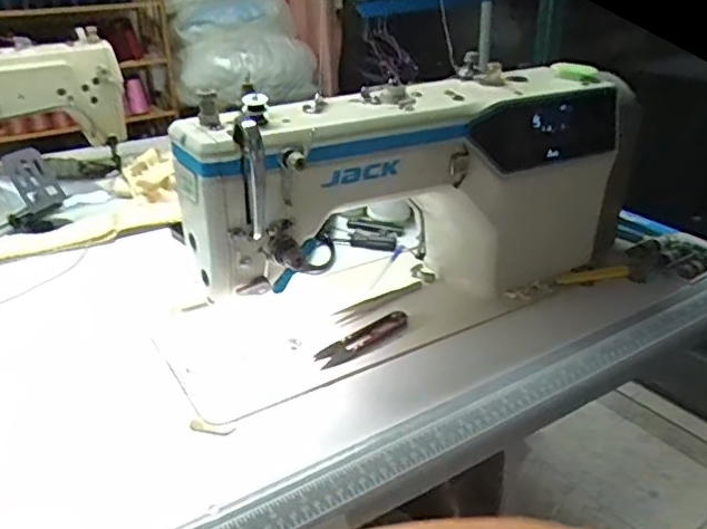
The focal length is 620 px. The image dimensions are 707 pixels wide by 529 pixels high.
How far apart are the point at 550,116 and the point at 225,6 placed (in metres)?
1.50

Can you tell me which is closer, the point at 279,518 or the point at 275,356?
the point at 279,518

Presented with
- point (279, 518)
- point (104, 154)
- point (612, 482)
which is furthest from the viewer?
point (612, 482)

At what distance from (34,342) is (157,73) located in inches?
60.81

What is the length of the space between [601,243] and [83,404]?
59.8 cm

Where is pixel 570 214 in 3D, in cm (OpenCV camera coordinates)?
(26.6, -6.1, 76.4)

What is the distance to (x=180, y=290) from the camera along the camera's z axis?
746 mm

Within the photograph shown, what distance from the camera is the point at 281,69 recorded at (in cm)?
193.2

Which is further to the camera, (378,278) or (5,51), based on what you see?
(5,51)

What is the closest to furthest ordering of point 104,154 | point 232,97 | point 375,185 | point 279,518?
point 279,518
point 375,185
point 104,154
point 232,97

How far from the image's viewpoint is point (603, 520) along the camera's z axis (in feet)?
4.67

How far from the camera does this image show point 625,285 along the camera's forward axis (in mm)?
739

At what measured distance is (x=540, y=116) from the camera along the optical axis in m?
0.67

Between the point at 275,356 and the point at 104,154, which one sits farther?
the point at 104,154

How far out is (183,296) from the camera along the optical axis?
733mm

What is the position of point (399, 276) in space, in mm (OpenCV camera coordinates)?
(57, 14, 761)

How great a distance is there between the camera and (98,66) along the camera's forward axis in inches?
39.88

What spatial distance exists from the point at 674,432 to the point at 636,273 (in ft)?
3.05

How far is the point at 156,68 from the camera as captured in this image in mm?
2037

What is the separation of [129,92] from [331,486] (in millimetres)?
1692

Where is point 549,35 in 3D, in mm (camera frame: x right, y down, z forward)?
(714, -836, 2268)

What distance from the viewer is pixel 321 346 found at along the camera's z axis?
2.018 ft

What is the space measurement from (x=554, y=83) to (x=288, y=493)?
0.53 m
